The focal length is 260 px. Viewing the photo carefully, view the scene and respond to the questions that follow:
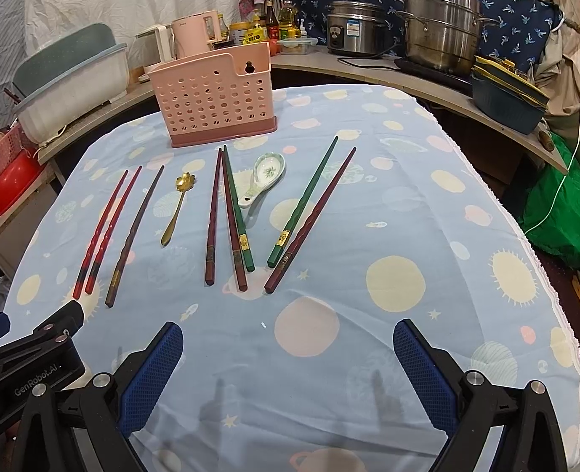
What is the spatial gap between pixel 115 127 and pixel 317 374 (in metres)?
0.808

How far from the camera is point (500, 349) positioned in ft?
0.464

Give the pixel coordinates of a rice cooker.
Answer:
[354, 27]

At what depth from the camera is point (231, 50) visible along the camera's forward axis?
33.5cm

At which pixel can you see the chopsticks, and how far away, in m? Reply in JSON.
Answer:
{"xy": [313, 217], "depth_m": 0.262}

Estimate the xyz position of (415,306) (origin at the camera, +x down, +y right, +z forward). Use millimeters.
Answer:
(54, 99, 184)

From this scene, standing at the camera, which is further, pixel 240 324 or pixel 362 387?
pixel 240 324

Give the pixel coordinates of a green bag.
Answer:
(560,213)

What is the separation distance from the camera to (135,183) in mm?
347

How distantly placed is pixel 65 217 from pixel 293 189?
384 millimetres

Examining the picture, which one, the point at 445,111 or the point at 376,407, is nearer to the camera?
the point at 376,407

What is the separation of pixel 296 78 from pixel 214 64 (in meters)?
0.638

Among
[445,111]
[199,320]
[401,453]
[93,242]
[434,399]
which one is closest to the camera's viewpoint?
[434,399]

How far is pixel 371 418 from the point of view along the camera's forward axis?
0.131 meters

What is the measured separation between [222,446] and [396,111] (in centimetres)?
53.9

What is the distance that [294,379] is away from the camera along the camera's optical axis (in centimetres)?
15.7

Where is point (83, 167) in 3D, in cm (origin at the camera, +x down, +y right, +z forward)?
(-16.0, -45.1, 42.8)

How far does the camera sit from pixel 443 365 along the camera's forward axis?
0.070 meters

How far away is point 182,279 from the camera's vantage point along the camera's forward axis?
0.224m

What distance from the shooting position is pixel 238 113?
37.4 cm
